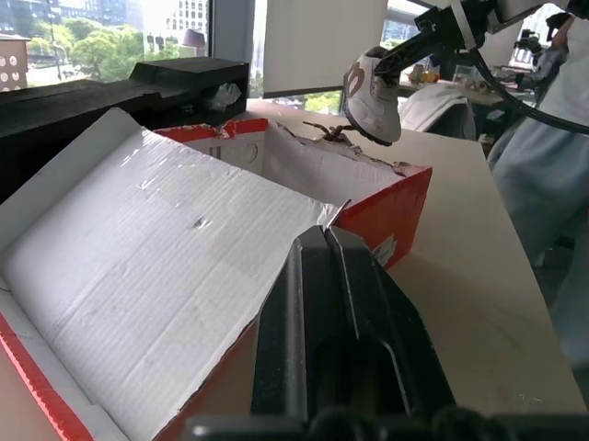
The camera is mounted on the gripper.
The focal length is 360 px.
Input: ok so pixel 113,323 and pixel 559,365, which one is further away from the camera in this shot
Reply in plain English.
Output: Depth comparison of pixel 113,323 and pixel 559,365: the farther is pixel 559,365.
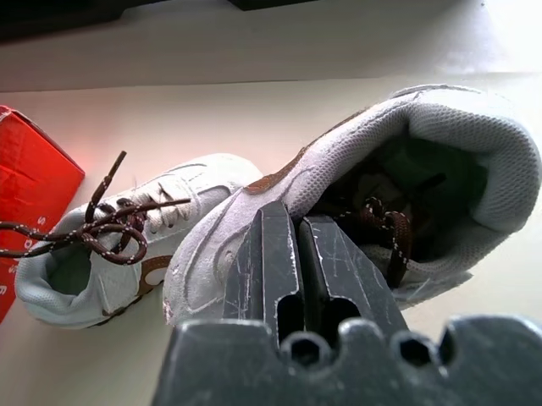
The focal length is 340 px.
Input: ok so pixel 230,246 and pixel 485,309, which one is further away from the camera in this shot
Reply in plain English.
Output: Depth comparison of pixel 230,246 and pixel 485,309: the farther is pixel 485,309.
